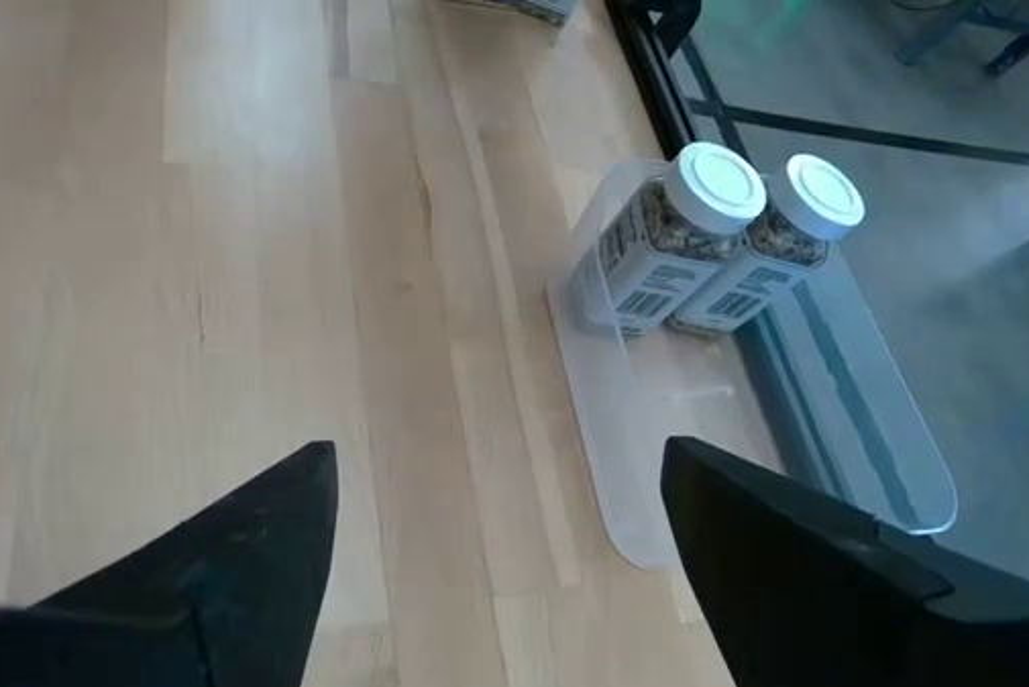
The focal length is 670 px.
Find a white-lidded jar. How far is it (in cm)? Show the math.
Pixel: (671, 235)
Edge pixels: (594, 323), (740, 159)
Size in pixels = √((740 − 594)² + (323 − 159)²) = 220 px
True size ≈ 10.2 cm
Depth = focal length × true size ÷ size in pixels = 670 × 10.2 ÷ 220 = 31.1 cm
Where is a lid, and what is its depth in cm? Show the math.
Pixel: (712, 180)
Edge pixels: (679, 153), (748, 223)
Size in pixels = √((748 − 679)² + (223 − 153)²) = 98 px
True size ≈ 4.2 cm
Depth = focal length × true size ÷ size in pixels = 670 × 4.2 ÷ 98 = 28.7 cm
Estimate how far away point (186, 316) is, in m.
0.30
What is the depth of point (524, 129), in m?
0.44
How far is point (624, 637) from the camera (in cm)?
30.2
